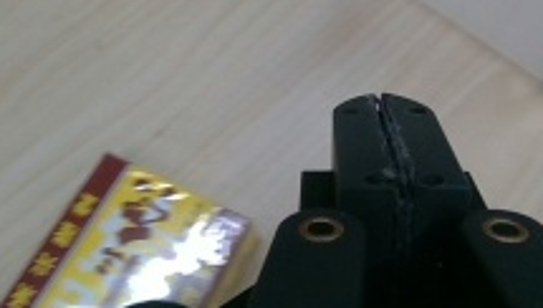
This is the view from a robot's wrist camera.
Q1. How far is the spot at pixel (423, 6) beyond the spot at pixel (428, 271) as seen from the camera (cm)? Return JSON.
A1. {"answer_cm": 15.4}

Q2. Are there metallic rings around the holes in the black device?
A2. Yes, the holes at its left and right are lined with brass-coloured rings.

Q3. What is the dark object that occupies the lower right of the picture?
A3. A black robotic gripper

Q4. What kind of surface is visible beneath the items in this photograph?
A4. The surface is pale and has a light wood-grain appearance.

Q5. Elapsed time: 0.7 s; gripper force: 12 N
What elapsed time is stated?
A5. 0.7 s

Q6. Estimate the distance that separates the small red-and-gold packet at (99, 289) and the spot at pixel (132, 64). I need it in cm. Return JSON.
A6. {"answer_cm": 9.8}

Q7. Find which of the small red-and-gold packet at (99, 289) and the spot at pixel (387, 188) lies farther from the camera. Return JSON.
A7. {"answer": "small red-and-gold packet at (99, 289)"}

Q8. I need to know: is the spot at pixel (491, 301) over 2.7 cm from the camera? Return JSON.
A8. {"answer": true}

